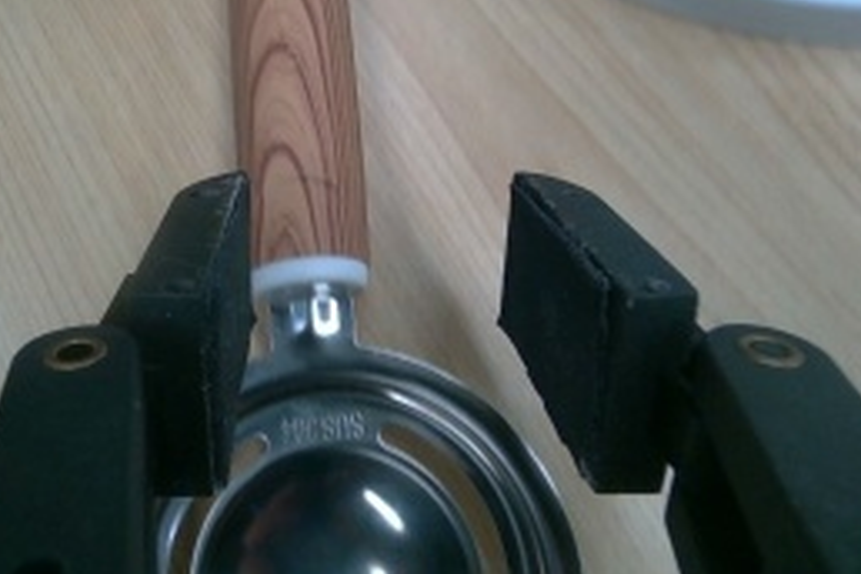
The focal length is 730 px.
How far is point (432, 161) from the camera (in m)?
0.14
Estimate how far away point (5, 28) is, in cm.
15.8
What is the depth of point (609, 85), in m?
0.14
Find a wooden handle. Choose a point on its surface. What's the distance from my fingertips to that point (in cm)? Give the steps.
Where the fingertips would meet: pixel (395, 252), depth ≈ 11.2 cm
Wooden handle: pixel (295, 58), depth ≈ 12.9 cm
Ahead = object depth - fingertip depth = 12.9 - 11.2 = 1.7 cm
Right of the fingertips ≈ -1.6 cm
Down from the fingertips ≈ -3.3 cm
Total distance = sqrt(ahead^2 + right^2 + down^2) = sqrt(1.7^2 + (-1.6)^2 + (-3.3)^2) = 4.0 cm
